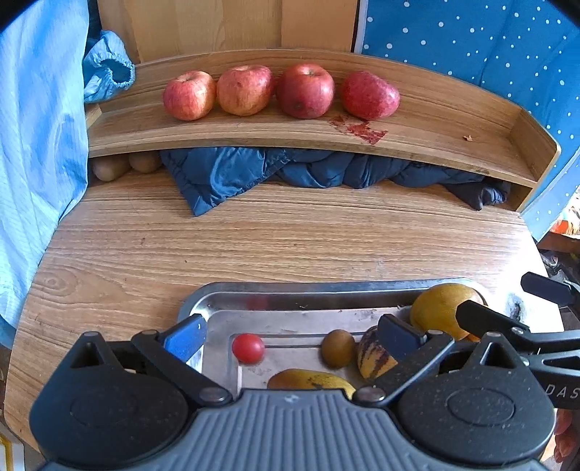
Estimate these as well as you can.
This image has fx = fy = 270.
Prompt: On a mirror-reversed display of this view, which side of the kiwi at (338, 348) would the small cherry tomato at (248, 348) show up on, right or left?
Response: right

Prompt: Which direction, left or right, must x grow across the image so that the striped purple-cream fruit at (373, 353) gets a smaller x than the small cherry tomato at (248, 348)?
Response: left

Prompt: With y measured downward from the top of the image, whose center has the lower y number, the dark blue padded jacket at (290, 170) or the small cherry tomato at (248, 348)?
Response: the dark blue padded jacket

